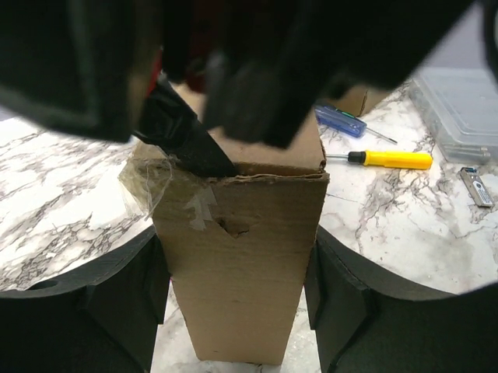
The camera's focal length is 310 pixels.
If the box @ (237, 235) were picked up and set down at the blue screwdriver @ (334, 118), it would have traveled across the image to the right.
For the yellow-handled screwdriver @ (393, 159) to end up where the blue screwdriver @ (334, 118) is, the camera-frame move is 5.2 cm to the left, 6.6 cm up and 6.8 cm forward.
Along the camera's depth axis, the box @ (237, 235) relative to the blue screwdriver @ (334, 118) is closer.
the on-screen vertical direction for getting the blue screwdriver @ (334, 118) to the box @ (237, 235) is down
